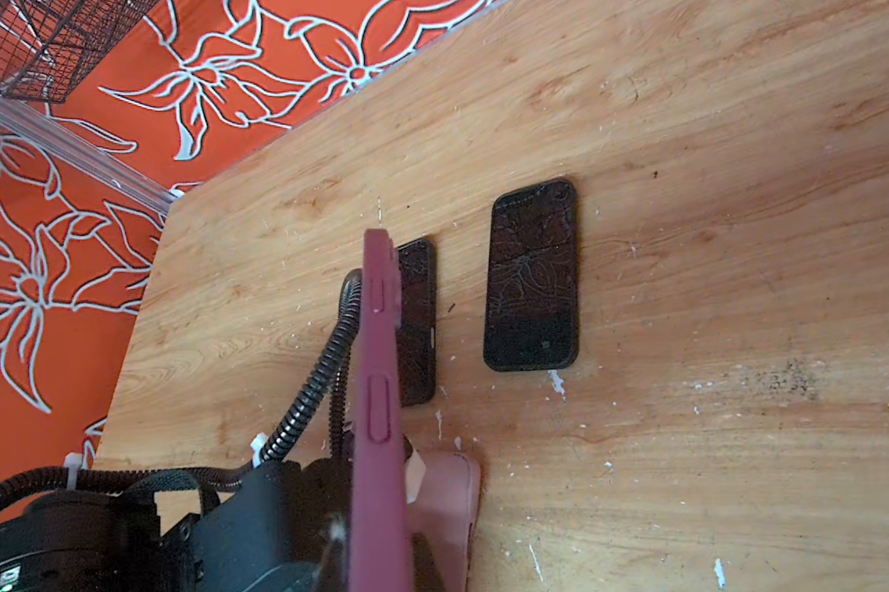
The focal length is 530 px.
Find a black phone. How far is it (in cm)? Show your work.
Pixel: (533, 226)
Edges: (531, 186), (531, 369)
Size in the image = 369 − 186 = 183 px
Actual size ≈ 14.8 cm
Distance = focal length × actual size / size in the image = 530 × 14.8 / 183 = 42.9 cm
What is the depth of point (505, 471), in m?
0.380
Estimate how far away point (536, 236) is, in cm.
43.0
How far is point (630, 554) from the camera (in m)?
0.311
